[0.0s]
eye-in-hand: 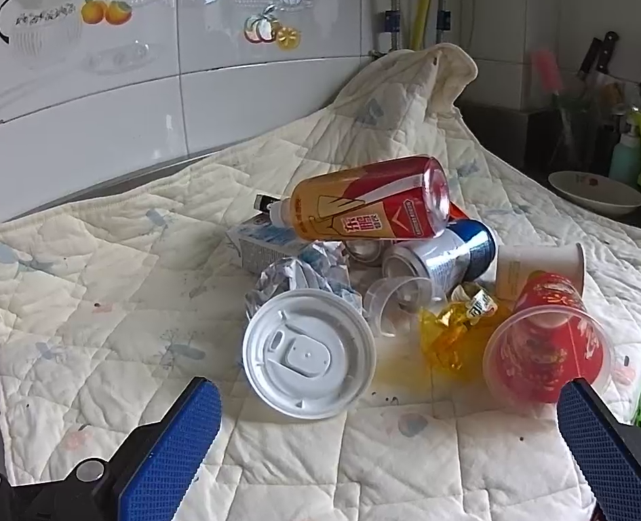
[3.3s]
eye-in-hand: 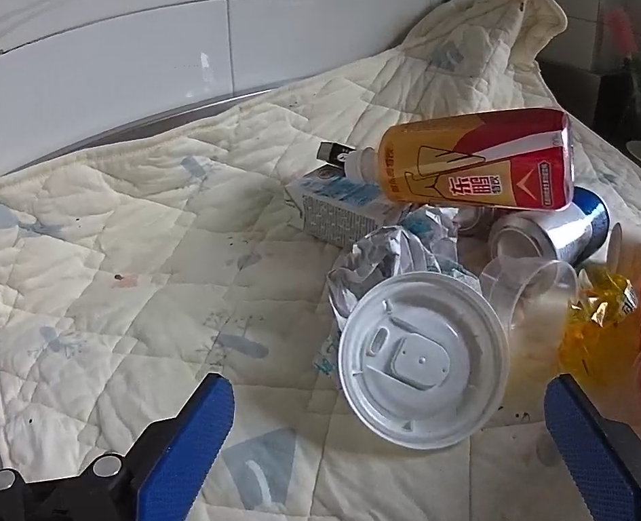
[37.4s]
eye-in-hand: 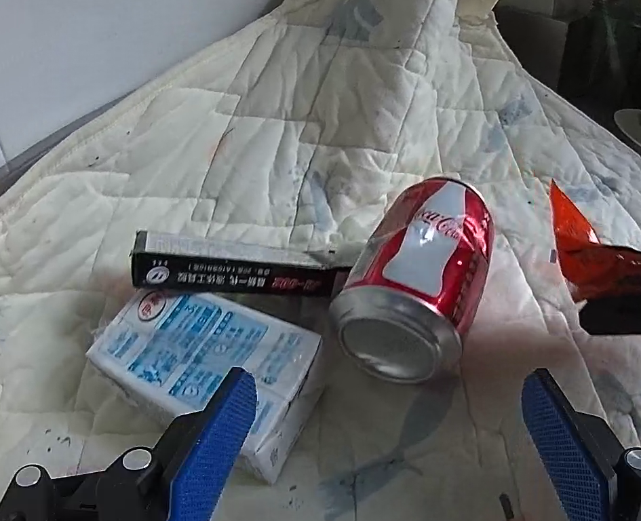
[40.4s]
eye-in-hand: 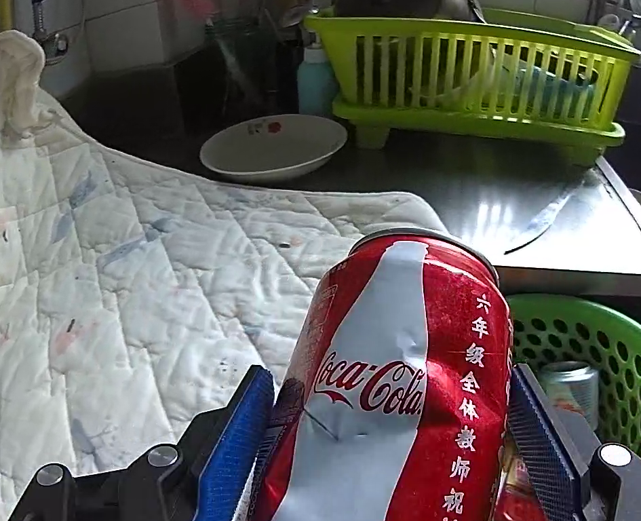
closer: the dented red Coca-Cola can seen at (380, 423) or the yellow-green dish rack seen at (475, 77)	dented red Coca-Cola can
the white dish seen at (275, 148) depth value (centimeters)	55.1
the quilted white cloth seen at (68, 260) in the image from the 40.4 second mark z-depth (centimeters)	38.2
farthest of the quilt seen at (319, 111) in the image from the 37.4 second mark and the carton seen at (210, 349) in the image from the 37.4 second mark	quilt
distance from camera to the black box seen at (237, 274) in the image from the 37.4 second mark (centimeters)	21.2
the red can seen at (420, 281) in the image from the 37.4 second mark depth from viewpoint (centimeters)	17.4
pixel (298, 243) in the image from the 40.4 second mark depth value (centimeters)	37.3
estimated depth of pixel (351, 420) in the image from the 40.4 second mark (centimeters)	8.7
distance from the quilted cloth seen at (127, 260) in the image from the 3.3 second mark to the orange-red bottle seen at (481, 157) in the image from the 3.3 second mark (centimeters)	31.1
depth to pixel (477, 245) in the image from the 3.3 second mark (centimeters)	35.2
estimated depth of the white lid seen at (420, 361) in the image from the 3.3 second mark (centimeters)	22.0
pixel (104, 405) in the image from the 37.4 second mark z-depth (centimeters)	20.7
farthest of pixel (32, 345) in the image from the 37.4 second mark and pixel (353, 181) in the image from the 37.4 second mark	pixel (353, 181) in the image from the 37.4 second mark
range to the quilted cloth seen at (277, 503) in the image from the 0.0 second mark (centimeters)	22.3
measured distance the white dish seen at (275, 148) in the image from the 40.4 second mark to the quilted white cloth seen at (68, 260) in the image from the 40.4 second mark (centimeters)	30.4
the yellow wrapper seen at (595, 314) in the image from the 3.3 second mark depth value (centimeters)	19.9
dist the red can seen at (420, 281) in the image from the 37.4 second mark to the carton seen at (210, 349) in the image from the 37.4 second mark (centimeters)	9.9
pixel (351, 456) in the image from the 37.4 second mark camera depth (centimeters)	18.0
